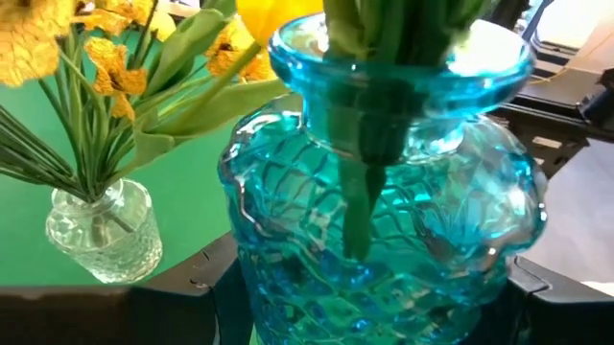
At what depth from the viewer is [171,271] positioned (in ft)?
0.22

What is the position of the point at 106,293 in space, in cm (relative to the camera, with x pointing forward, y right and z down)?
(3.6, -2.4, 1.4)

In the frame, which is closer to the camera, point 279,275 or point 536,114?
point 279,275

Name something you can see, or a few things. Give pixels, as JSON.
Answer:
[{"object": "blue glass vase", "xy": [384, 202]}]

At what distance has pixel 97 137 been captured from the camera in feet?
0.59

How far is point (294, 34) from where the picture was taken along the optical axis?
6.0 centimetres

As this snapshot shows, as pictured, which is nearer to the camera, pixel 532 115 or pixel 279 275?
pixel 279 275

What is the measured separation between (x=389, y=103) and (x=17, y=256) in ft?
1.26

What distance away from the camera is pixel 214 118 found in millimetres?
151

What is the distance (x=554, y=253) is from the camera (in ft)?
4.11

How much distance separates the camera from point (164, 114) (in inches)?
6.12

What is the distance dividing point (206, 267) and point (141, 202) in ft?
0.73

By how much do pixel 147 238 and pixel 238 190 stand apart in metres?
0.24

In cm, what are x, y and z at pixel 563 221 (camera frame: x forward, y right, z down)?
(138.6, 114.3, 20.9)

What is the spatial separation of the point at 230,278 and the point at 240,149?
0.096ft

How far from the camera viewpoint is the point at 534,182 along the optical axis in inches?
2.60

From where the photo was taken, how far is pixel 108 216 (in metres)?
0.23
